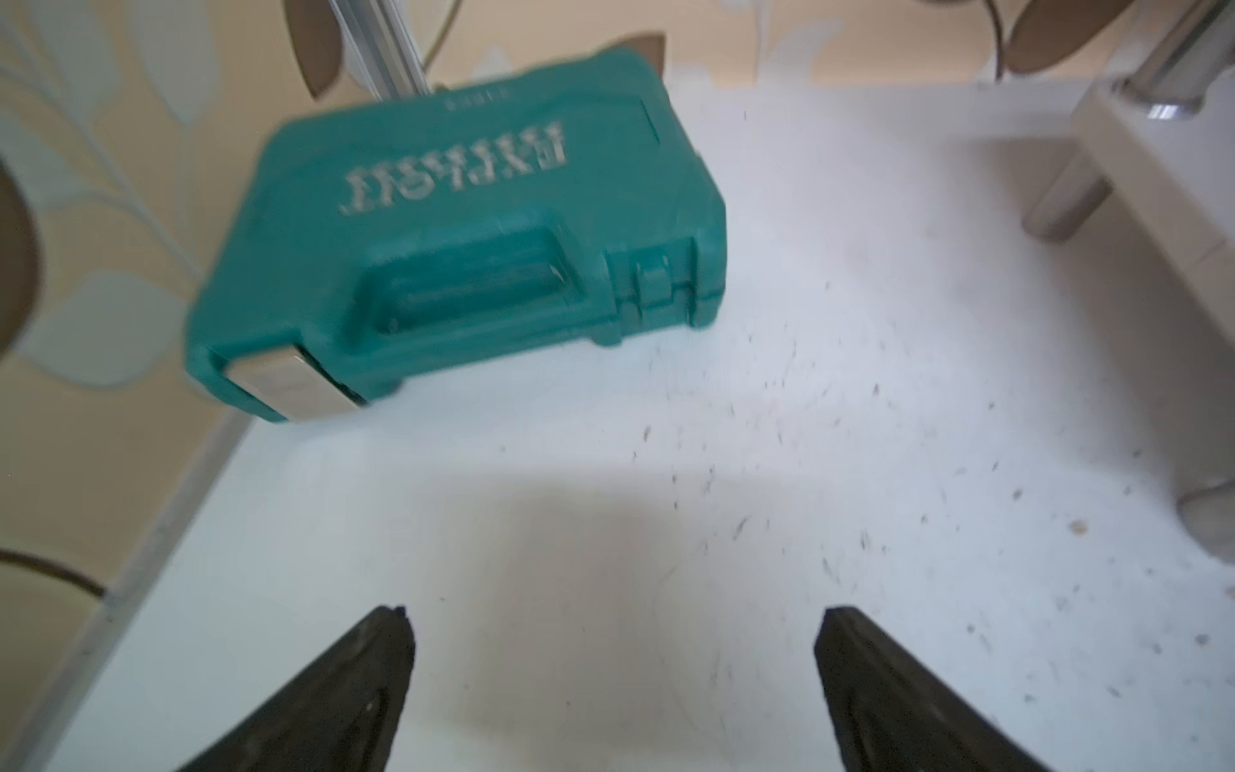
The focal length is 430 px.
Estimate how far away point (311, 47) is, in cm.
32.2
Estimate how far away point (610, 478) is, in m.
0.19
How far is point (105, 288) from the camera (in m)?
0.22
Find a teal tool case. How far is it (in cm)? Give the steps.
Location: (495, 218)
Edges: (202, 291), (710, 177)
Span in the image = √((710 − 202)² + (291 − 177)²) = 521 px
True span ≈ 23.2 cm
Distance = focal length × true span ÷ span in the image = 430 × 23.2 ÷ 521 = 19.1 cm
